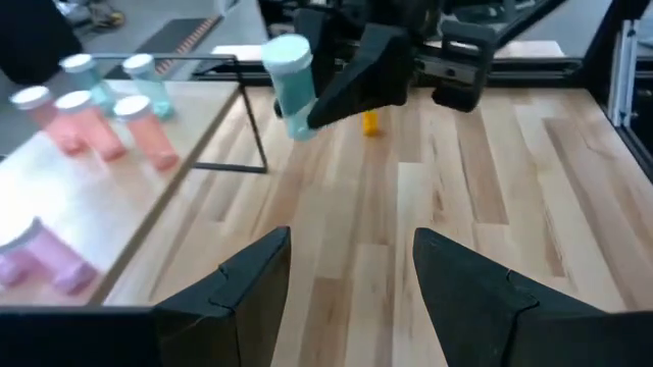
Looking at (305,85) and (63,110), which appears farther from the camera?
(63,110)

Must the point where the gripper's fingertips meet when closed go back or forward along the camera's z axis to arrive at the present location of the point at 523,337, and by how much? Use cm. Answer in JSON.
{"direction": "back", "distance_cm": 5.2}

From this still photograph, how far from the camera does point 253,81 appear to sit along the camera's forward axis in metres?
0.66

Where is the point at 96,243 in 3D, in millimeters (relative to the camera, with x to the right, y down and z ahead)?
(-169, 42, 239)

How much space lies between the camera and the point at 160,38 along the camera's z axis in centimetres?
297.8

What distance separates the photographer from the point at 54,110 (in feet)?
0.95

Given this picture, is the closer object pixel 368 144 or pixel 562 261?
pixel 562 261

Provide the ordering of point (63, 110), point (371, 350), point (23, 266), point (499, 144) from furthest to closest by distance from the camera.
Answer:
point (499, 144), point (371, 350), point (63, 110), point (23, 266)

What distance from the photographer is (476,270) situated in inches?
2.95

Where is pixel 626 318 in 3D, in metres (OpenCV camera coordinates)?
(0.037, 0.017, 0.041)

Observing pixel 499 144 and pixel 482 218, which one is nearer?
pixel 482 218

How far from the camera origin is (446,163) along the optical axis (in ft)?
1.53

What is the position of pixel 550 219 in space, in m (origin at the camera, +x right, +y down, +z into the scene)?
(0.264, 0.040, 0.389)

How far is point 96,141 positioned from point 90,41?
3.73 meters

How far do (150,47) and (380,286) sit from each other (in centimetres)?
327.5

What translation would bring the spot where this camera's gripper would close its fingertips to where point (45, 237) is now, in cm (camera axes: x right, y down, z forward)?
(-17.3, 1.0, 7.8)

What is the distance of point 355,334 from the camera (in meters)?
0.32

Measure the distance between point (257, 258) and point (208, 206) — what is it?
1.323 feet

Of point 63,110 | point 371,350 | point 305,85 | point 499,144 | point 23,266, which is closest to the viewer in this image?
point 305,85

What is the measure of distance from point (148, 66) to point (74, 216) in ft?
0.50

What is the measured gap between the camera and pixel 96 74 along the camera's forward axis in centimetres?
32.9

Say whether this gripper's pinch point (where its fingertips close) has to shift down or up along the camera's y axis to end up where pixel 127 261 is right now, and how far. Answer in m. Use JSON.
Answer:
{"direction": "down", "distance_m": 0.036}

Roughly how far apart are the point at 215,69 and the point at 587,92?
69.8 cm

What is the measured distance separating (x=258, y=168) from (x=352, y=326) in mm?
267

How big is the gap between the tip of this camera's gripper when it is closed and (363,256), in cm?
27.9

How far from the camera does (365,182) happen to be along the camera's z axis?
0.46m

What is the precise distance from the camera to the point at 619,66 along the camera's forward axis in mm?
488
